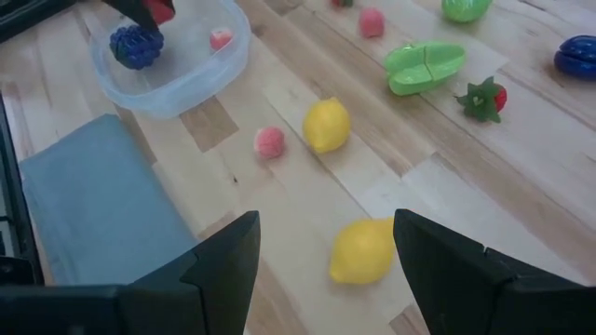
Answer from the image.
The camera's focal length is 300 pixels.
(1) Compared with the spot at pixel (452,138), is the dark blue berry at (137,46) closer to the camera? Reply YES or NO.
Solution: NO
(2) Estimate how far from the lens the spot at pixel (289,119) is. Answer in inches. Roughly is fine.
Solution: Its depth is about 12in.
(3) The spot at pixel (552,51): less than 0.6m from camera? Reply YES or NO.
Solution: YES
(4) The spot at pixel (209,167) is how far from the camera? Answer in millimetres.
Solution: 305mm from the camera.
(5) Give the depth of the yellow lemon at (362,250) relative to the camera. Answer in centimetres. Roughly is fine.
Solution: Its depth is about 21cm.
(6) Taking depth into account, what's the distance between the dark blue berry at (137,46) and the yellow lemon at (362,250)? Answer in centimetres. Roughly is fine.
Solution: Roughly 34cm.
